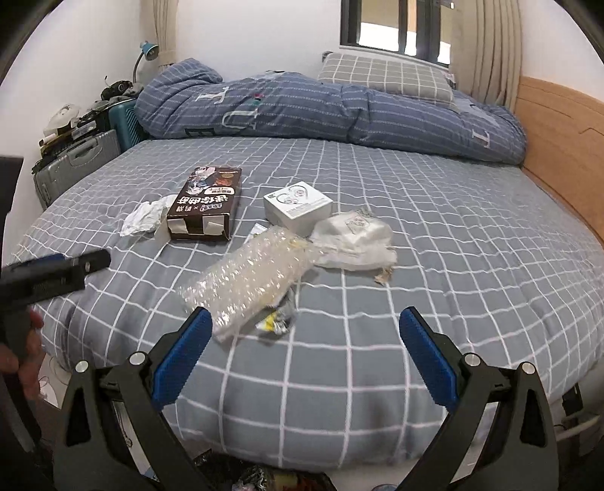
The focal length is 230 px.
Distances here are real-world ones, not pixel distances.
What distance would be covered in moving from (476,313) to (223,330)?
0.28 m

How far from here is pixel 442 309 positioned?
0.22m

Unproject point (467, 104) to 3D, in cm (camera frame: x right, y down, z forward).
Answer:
(73.7, -65.4, 73.7)

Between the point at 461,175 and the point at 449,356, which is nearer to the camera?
the point at 449,356

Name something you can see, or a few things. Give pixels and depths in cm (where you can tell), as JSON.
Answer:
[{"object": "crinkly clear bubble-wrap bag", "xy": [249, 280]}, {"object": "grey checked bed sheet", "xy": [415, 264], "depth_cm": 27.2}, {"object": "crumpled clear plastic bag", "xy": [355, 238]}, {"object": "brown printed cardboard box", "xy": [208, 206], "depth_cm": 28.6}, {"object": "small white box", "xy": [298, 206], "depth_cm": 30.1}, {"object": "small yellow-and-dark wrapper", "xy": [278, 321], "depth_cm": 18.6}]

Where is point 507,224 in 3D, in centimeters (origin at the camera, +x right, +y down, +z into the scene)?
(43.9, -4.8, 36.9)

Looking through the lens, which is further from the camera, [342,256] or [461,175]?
[461,175]

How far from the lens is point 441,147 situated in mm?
740

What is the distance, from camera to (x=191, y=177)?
0.34m

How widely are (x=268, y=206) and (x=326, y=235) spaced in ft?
0.30

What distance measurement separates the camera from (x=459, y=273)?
0.880 ft

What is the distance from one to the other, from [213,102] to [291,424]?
0.99 meters

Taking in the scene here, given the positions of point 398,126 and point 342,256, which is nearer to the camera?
point 342,256

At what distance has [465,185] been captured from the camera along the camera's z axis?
544 millimetres

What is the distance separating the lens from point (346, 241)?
0.27m

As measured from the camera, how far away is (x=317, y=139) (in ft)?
2.56

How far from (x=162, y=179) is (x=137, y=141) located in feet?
2.37

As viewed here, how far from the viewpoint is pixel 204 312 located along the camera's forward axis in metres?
0.10
